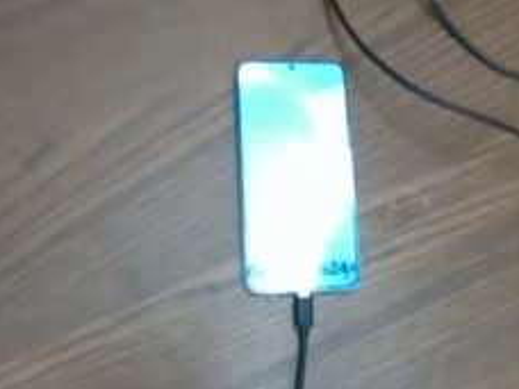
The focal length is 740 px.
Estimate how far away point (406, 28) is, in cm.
53.5
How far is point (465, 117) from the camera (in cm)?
53.4
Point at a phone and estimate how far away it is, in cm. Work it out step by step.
Location: (297, 158)
Opposite edges: (293, 60), (302, 294)
Span in the image = √((302 - 293)² + (294 - 60)²) = 234 px
True span ≈ 16.0 cm
Distance from the camera = focal length · true span / span in the image = 740 · 16.0 / 234 = 50.6 cm
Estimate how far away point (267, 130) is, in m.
0.493
